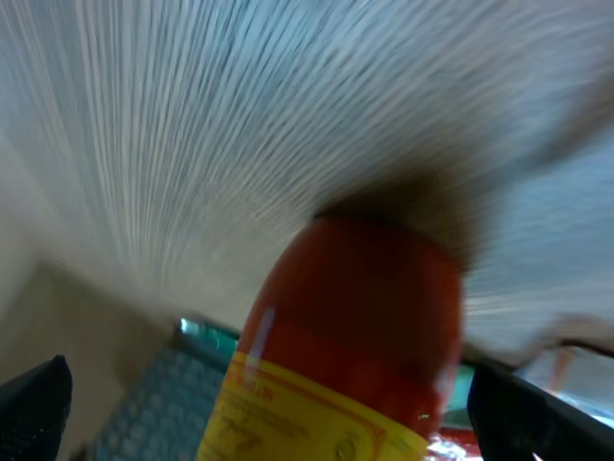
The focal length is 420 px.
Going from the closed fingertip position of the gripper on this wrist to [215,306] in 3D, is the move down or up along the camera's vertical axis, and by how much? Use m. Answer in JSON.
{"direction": "down", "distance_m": 0.034}

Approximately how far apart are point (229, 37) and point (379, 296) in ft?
0.227

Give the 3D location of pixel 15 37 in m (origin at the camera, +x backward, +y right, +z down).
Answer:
(-0.114, -0.086, -0.057)

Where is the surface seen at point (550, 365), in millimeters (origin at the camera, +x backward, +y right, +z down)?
(-140, 78, 43)

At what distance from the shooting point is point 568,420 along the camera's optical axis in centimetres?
7.0

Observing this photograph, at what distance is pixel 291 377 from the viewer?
0.334 feet

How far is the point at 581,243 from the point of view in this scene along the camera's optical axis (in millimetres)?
97

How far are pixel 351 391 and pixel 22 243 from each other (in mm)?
755

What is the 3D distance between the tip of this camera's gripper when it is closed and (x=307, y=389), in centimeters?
1.1

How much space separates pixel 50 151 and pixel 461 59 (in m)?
0.191

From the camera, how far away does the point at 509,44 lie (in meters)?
0.064

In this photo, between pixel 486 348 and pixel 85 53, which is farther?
pixel 486 348

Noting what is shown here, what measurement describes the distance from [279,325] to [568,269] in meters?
0.073

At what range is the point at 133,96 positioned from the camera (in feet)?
0.384

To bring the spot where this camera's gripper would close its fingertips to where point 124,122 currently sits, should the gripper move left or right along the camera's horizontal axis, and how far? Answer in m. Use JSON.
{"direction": "left", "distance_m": 0.052}

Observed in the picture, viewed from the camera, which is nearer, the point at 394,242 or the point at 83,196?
the point at 394,242

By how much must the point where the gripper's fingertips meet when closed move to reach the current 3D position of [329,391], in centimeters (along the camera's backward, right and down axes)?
(-0.4, 1.4, 0.3)

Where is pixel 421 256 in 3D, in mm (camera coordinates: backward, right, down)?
(-115, 31, 7)

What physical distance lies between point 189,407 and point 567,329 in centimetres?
57.4

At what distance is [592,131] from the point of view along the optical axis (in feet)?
0.236

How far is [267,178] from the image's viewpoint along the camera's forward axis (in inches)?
5.06

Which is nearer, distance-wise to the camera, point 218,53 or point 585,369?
point 218,53

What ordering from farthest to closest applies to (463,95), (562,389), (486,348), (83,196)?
1. (83,196)
2. (486,348)
3. (562,389)
4. (463,95)

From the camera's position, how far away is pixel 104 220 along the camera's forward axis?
0.263m

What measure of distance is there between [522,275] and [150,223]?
0.181m

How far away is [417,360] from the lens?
4.07 inches

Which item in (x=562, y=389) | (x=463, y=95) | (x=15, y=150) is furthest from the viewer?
(x=15, y=150)
